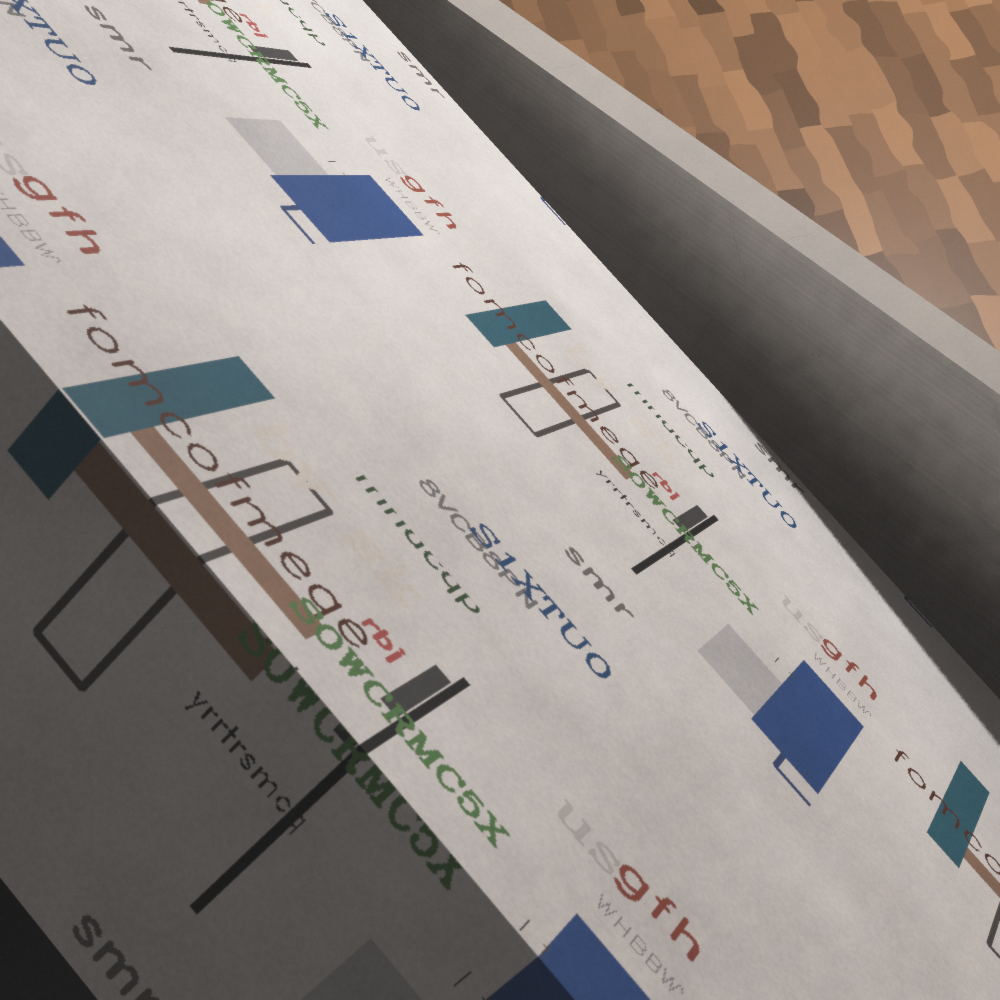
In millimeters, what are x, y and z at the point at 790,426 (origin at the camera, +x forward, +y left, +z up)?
(427, -69, 18)

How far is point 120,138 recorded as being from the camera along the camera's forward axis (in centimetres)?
26.6

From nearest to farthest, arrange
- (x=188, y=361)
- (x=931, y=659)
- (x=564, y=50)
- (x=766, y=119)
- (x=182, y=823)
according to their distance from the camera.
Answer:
1. (x=182, y=823)
2. (x=188, y=361)
3. (x=931, y=659)
4. (x=564, y=50)
5. (x=766, y=119)

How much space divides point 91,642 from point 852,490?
0.25 metres

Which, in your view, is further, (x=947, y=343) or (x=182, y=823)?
(x=947, y=343)

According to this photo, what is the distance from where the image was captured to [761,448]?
0.39 metres

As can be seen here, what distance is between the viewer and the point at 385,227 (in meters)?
0.32

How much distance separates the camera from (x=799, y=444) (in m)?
0.43

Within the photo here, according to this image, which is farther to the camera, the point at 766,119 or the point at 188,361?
the point at 766,119

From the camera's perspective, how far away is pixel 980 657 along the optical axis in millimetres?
423

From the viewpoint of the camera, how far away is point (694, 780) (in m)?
0.25

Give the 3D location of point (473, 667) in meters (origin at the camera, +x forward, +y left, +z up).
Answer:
(0.230, 0.003, -0.022)

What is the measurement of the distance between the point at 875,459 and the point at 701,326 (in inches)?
2.14

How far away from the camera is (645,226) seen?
0.42m

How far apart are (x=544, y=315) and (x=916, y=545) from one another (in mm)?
122

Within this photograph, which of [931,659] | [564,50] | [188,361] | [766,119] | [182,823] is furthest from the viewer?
[766,119]

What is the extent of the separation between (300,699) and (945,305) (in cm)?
37.9

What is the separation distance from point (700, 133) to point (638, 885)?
0.40 m

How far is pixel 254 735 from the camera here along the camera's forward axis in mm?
205

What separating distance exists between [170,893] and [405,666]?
0.127 feet

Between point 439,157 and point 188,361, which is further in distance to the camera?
point 439,157

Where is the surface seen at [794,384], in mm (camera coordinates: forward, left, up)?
(416, -68, 27)

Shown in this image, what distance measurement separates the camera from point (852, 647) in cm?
33.8
